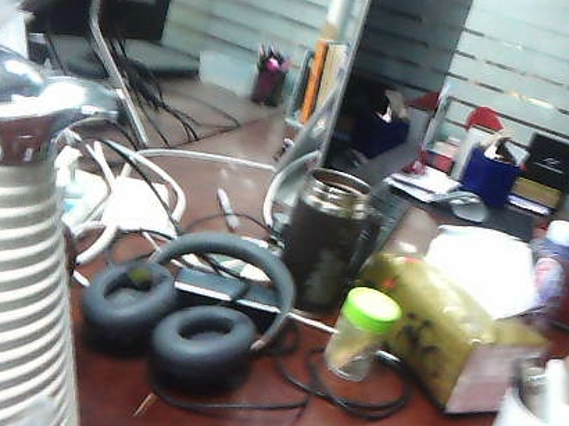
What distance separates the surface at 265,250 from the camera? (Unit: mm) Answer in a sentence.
The distance from the camera to the surface at 265,250 is 706 mm.
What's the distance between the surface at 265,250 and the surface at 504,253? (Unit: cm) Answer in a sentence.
The Euclidean distance from the surface at 265,250 to the surface at 504,253 measures 25.9 cm.
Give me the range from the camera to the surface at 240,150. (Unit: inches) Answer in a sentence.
Measured from the camera, the surface at 240,150 is 50.0 in away.
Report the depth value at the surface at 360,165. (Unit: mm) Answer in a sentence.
The estimated depth of the surface at 360,165 from the camera is 874 mm.
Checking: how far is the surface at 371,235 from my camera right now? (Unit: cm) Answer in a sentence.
Along the camera's viewing axis, the surface at 371,235 is 72.8 cm out.
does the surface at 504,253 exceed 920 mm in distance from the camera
no
